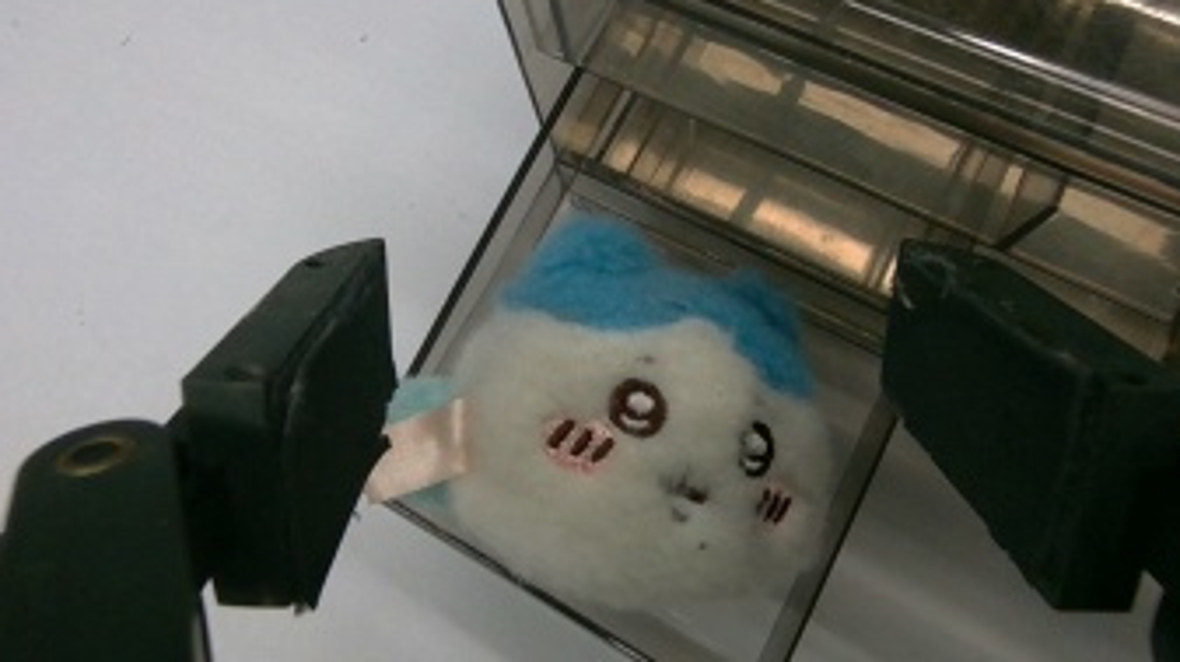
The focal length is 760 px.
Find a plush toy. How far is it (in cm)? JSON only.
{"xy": [639, 492], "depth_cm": 10.5}
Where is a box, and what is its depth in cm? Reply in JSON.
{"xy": [887, 33], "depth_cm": 8.7}
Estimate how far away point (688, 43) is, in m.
0.101
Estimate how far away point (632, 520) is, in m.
0.105
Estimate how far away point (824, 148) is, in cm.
10.8
